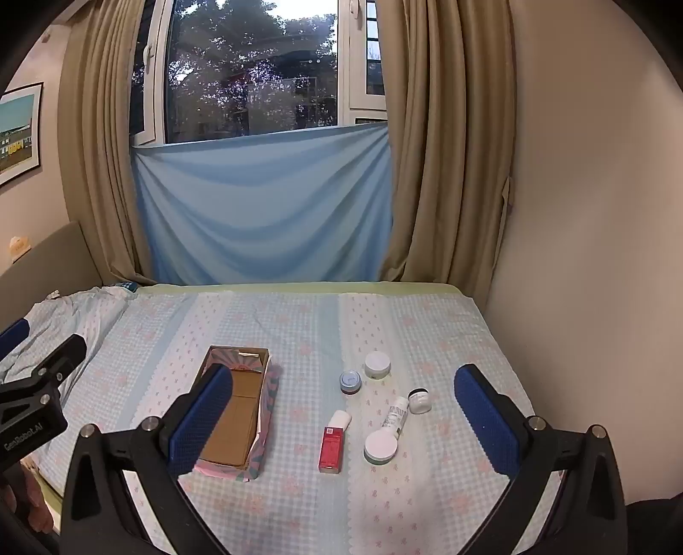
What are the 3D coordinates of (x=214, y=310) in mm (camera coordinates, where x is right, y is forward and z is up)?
(-471, 887, -66)

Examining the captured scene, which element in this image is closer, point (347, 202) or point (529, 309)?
point (529, 309)

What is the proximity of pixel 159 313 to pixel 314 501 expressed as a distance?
877 millimetres

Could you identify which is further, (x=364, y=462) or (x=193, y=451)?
(x=364, y=462)

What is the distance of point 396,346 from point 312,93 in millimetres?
1031

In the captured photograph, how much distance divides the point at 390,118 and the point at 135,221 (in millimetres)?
1203

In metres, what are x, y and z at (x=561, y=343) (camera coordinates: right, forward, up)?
(0.669, 0.581, -0.155)

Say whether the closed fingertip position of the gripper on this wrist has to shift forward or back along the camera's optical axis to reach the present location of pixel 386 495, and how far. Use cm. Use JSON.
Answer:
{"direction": "forward", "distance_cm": 27.9}

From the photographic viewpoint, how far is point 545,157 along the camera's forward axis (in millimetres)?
567

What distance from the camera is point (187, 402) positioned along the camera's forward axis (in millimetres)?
74

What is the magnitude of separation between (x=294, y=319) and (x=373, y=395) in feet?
1.221

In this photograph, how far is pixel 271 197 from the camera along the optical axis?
1059 millimetres

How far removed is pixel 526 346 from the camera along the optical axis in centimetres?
76.1

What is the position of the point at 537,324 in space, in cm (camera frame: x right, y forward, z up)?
(66.2, 70.9, -10.8)

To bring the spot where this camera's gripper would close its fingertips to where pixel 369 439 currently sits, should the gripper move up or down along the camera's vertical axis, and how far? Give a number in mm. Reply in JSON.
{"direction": "down", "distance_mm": 267}

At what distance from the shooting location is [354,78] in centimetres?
79.6

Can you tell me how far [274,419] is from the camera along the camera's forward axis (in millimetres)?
563

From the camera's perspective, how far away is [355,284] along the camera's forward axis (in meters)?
1.030

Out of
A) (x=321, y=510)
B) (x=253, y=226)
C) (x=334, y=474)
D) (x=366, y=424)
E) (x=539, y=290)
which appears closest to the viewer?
(x=321, y=510)

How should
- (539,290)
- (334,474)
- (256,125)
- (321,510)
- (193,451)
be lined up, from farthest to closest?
1. (256,125)
2. (539,290)
3. (334,474)
4. (321,510)
5. (193,451)

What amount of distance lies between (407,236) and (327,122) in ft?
1.916

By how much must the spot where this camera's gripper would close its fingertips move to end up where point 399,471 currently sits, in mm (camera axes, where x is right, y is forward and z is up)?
(120, 326, -343)

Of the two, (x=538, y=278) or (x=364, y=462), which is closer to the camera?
(x=364, y=462)

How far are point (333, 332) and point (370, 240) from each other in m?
0.542

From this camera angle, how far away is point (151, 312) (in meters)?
0.853

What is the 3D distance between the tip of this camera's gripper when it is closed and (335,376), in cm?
58.0

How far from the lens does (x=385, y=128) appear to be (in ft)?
3.013
